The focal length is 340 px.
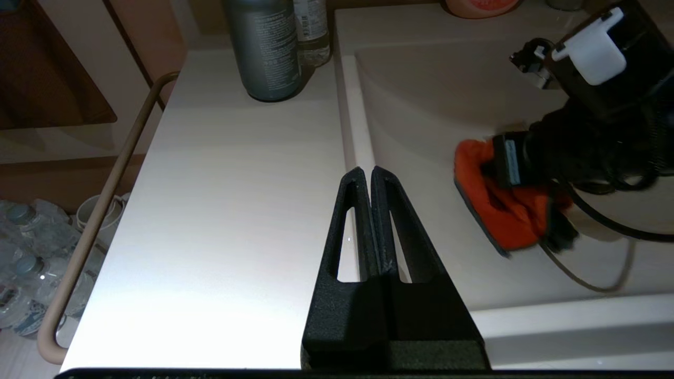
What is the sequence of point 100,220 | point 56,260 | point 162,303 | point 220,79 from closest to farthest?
point 162,303
point 100,220
point 220,79
point 56,260

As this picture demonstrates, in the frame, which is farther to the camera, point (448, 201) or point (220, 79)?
point (220, 79)

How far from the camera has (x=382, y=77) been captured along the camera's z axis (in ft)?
1.416

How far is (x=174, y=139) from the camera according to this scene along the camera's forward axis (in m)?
0.395

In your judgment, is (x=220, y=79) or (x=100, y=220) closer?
(x=100, y=220)

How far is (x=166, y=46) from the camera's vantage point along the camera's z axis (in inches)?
20.97

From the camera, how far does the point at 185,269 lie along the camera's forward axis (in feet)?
0.968

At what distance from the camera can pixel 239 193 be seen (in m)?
0.345

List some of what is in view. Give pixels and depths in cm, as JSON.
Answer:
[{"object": "basin floor", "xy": [421, 105], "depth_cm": 45.5}, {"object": "towel", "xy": [501, 216], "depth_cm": 33.8}]

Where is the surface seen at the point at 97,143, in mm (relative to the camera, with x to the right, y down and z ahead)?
(-485, -108, 680)

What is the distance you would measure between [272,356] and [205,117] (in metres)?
0.299

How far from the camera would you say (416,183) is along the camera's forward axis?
389 mm

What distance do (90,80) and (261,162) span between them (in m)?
0.401

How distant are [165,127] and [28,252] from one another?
0.511m

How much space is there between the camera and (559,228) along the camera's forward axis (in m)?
0.337

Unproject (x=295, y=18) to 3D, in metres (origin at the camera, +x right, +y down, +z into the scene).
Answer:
(-0.053, -0.226, 0.428)

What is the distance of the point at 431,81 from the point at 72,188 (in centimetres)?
84.4

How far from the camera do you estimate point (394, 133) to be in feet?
1.364
